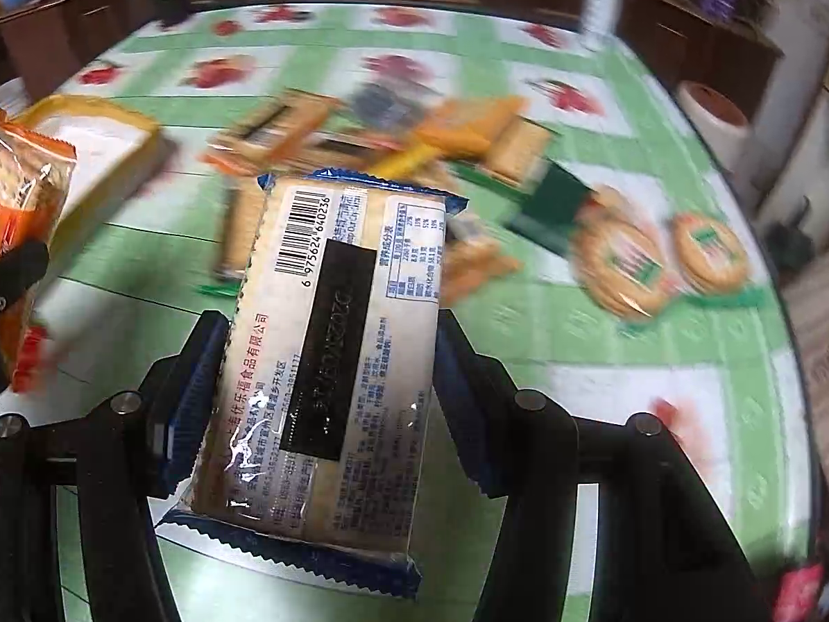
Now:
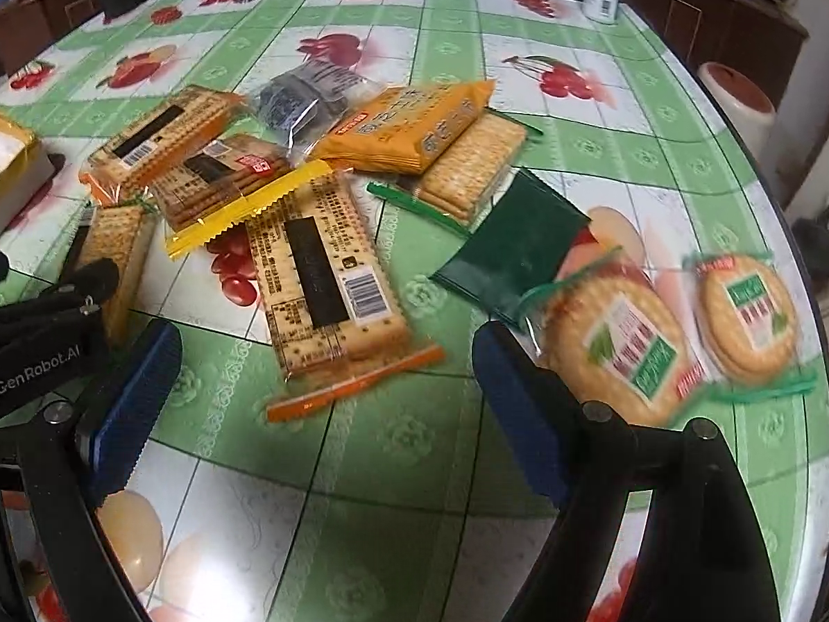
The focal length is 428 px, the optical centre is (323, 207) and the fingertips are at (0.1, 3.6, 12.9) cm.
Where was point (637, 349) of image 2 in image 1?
[635, 262]
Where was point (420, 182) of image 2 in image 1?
[481, 163]
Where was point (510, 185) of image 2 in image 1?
[542, 168]
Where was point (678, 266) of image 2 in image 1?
[658, 223]
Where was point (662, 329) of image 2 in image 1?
[650, 253]
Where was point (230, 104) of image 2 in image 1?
[329, 105]
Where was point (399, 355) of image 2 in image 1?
[494, 265]
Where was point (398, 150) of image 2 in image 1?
[471, 139]
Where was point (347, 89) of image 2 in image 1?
[421, 97]
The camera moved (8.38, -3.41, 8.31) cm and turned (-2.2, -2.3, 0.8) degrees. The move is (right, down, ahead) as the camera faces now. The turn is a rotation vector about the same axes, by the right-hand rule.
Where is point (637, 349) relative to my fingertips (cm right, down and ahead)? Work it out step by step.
Same point in image 1: (635, 262)
Lens distortion: too large to triangulate
Estimated depth ≈ 13.3 cm
Right of the camera ≈ 12.9 cm
Down from the camera ≈ 5.8 cm
Offset = (right, down, depth) - fingertips = (12.9, 5.8, 13.3) - (0.1, 3.6, 12.9) = (12.8, 2.2, 0.4) cm
Between the fingers? no
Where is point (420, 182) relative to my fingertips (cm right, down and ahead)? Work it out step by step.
Same point in image 1: (481, 163)
Lens distortion: too large to triangulate
Estimated depth ≈ 21.3 cm
Right of the camera = (x - centre x) · depth / focal length = (420 - 323) · 21.3 / 428 = 4.8 cm
Down from the camera = (y - centre y) · depth / focal length = (182 - 207) · 21.3 / 428 = -1.2 cm
Offset = (right, down, depth) - fingertips = (4.8, -1.2, 21.3) - (0.1, 3.6, 12.9) = (4.7, -4.8, 8.4) cm
Between the fingers? no
